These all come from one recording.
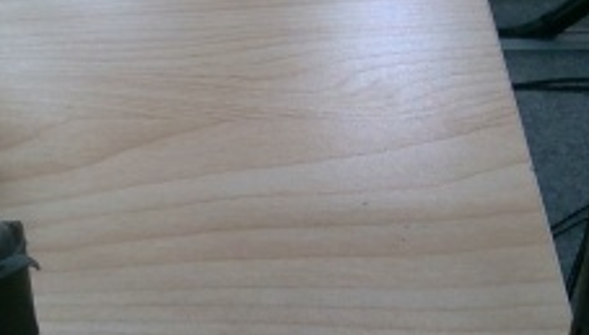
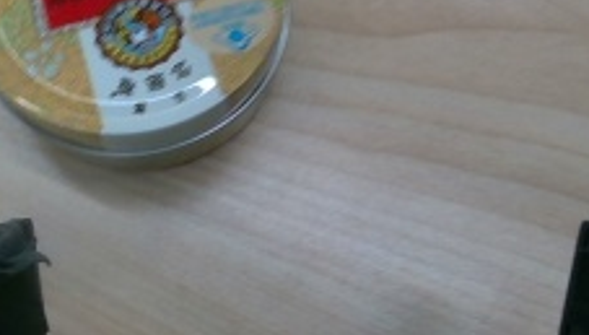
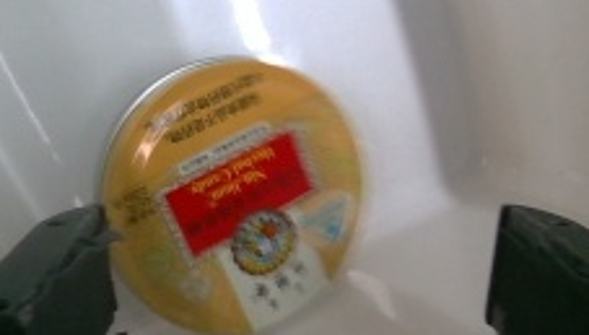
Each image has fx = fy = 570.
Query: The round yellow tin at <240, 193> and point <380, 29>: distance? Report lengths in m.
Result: Around 0.066 m.
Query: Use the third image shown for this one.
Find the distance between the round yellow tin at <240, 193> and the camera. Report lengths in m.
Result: Around 0.162 m.
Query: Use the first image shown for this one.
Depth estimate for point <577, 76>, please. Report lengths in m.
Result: Around 1.015 m.
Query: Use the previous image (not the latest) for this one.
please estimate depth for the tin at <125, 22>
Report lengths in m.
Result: Around 0.118 m.
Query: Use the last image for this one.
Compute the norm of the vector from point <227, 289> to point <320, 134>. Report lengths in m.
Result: Around 0.054 m.
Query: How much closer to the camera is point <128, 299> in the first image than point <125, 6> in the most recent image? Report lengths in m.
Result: 0.023 m.
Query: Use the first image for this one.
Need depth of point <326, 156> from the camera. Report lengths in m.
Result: Around 0.166 m.
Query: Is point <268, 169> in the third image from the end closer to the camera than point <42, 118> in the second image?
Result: No.
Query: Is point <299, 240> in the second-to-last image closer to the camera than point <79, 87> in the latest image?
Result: Yes.
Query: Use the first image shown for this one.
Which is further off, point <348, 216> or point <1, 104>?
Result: Point <1, 104>.
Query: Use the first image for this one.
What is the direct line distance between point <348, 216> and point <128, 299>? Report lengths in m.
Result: Around 0.060 m.
